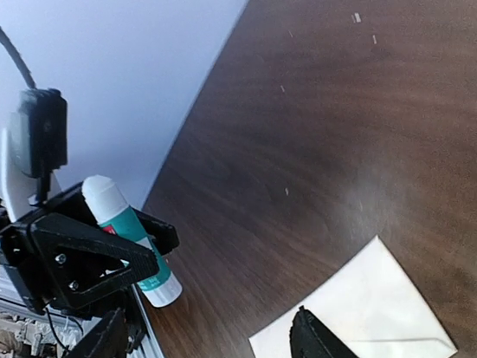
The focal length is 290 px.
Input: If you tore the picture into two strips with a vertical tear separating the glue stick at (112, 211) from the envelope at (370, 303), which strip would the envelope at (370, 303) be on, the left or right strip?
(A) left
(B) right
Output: (B) right
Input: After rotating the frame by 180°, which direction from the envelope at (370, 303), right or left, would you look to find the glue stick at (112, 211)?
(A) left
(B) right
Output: (B) right
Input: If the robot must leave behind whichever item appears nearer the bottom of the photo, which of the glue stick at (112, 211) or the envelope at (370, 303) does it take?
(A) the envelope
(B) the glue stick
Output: (B) the glue stick
